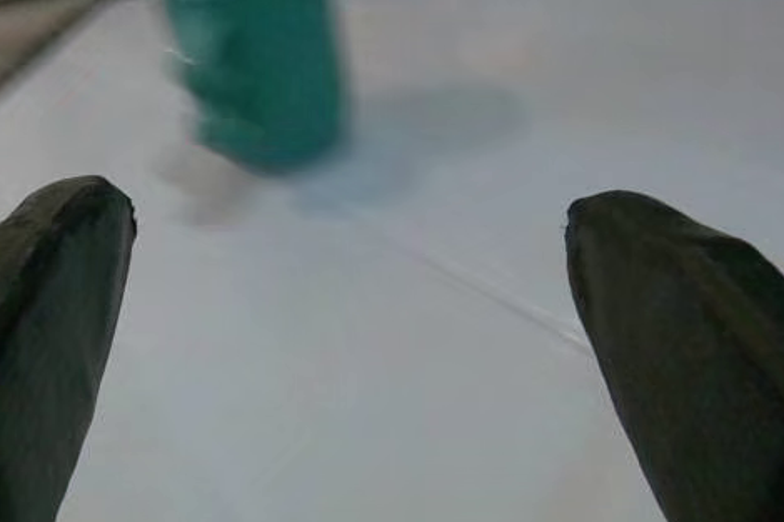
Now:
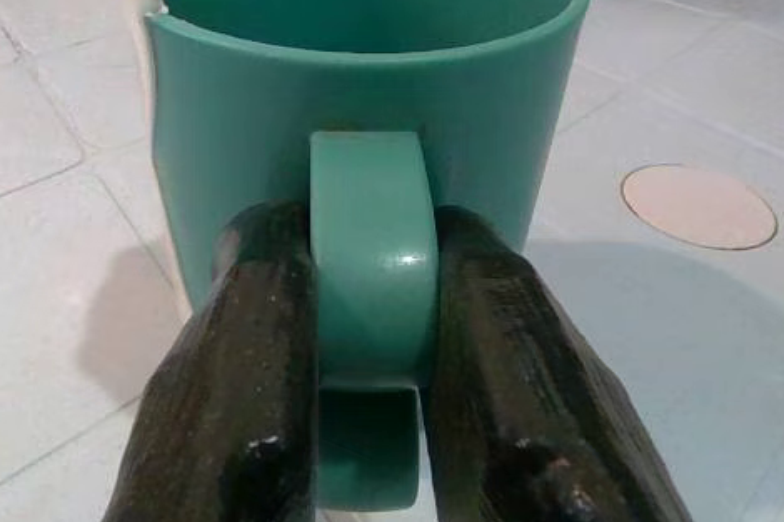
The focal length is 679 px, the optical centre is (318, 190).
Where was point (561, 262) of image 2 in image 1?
[424, 92]
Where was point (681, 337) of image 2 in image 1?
[479, 104]
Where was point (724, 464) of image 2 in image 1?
[487, 136]
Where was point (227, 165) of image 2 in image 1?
[241, 24]
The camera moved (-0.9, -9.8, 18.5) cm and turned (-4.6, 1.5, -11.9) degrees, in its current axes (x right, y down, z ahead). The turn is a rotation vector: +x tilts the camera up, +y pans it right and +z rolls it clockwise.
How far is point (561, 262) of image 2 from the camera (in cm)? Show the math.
In image 1: (424, 92)
Lens distortion: small
With the camera's turn undone = (424, 92) rotated by (4.6, -1.5, 11.9) degrees = (431, 59)
Disparity in y = 59 - 262 = -203 px
Pixels from centre = 59 - 190 = -131 px
Depth = (focal length · move down - pixels from centre · move ahead) / disparity = (679 · (-9.8) - (-131) · 18.5) / (-203) = (-6654.2 - (-2423.5)) / (-203) = -4230.7 / (-203) = 20.8 cm
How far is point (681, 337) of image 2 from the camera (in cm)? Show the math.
In image 1: (479, 104)
Lens distortion: small
With the camera's turn undone = (479, 104) rotated by (4.6, -1.5, 11.9) degrees = (482, 83)
Disparity in y = 83 - 337 = -254 px
Pixels from centre = 83 - 190 = -107 px
Depth = (focal length · move down - pixels from centre · move ahead) / disparity = (679 · (-9.8) - (-107) · 18.5) / (-254) = (-6654.2 - (-1979.5)) / (-254) = -4674.7 / (-254) = 18.4 cm
